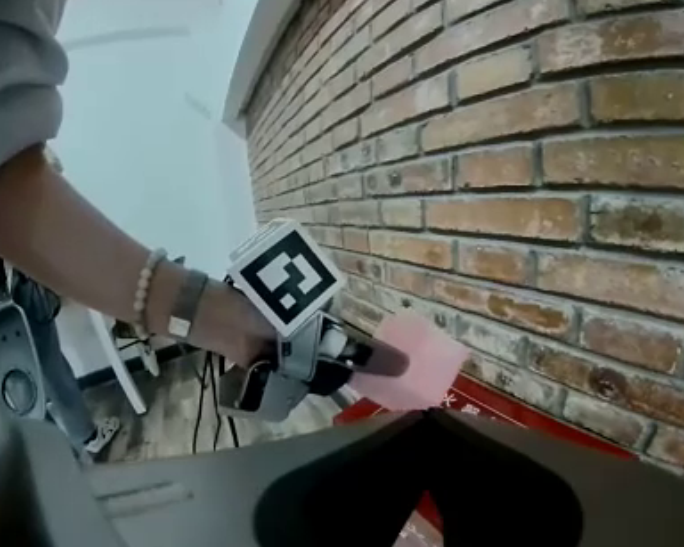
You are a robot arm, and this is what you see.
Operator: For this image, determine the depth of the spot at (488, 287).
Robot: 12.6 inches
Operator: closer to camera: the cloth at (419, 364) or the spot at (426, 125)?
Robot: the cloth at (419, 364)
Operator: Which one is closer to the lens, the spot at (287, 234) or the spot at (517, 155), in this image?
Robot: the spot at (287, 234)
